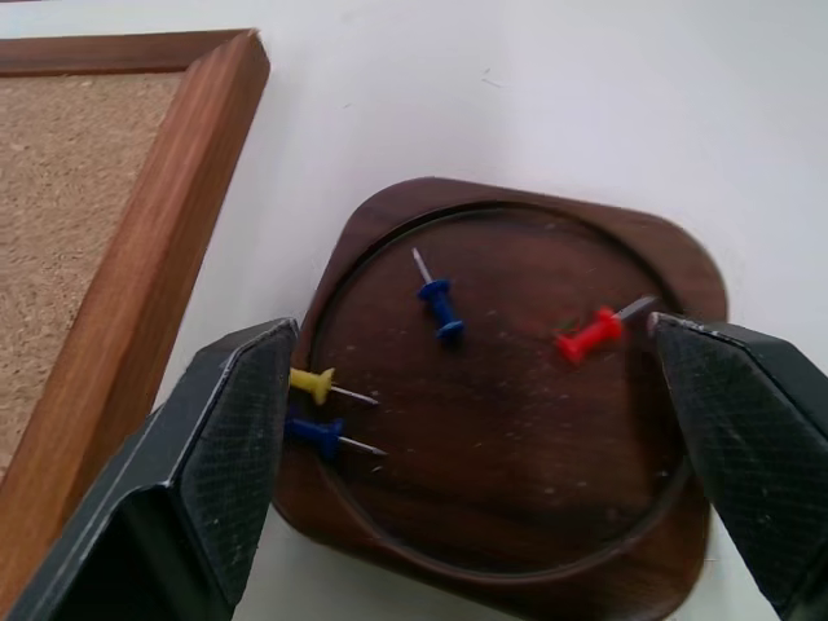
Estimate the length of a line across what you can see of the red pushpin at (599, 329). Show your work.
Physical size ≈ 2.6 cm
Edge pixels: (563, 354), (649, 296)
Size in pixels = √((649 − 563)² + (354 − 296)²) = 104 px
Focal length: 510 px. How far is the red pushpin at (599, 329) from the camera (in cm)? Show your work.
Depth = focal length × physical size ÷ size in pixels = 510 × 2.6 ÷ 104 = 12.8 cm
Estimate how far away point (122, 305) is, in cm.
13.2
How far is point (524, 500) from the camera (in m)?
0.108
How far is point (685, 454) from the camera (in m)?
0.109
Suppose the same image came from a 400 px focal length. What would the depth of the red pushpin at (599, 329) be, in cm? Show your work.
Depth = focal length × physical size ÷ size in pixels = 400 × 2.6 ÷ 104 = 10.0 cm
